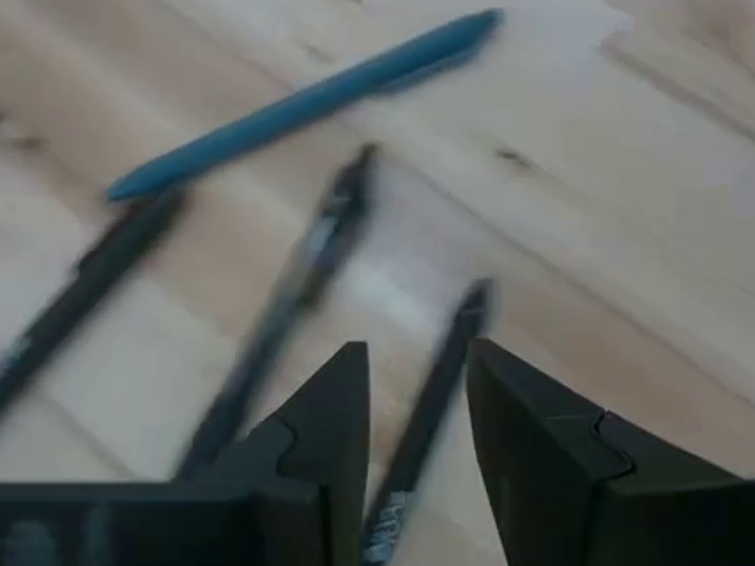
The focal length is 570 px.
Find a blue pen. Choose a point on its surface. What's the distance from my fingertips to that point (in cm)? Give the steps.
Where the fingertips would meet: at (421, 357), depth ≈ 10.9 cm
Blue pen: at (446, 46), depth ≈ 19.4 cm
Forward = object depth - fingertip depth = 19.4 - 10.9 = 8.5 cm
Right of the fingertips ≈ 1.7 cm
Down from the fingertips ≈ -9.1 cm
Straight-line distance = √(forward² + right² + down²) = √(8.5² + 1.7² + (-9.1)²) = 12.6 cm
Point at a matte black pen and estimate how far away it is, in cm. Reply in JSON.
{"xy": [333, 234], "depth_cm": 17.4}
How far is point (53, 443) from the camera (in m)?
0.162
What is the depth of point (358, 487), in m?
0.082
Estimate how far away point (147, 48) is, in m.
0.200
